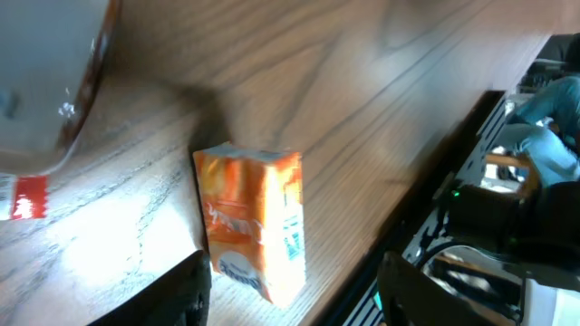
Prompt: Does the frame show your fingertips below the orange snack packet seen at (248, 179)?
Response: Yes.

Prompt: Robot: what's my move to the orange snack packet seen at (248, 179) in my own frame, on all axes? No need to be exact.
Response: Left 2 centimetres / up 1 centimetre / forward 4 centimetres.

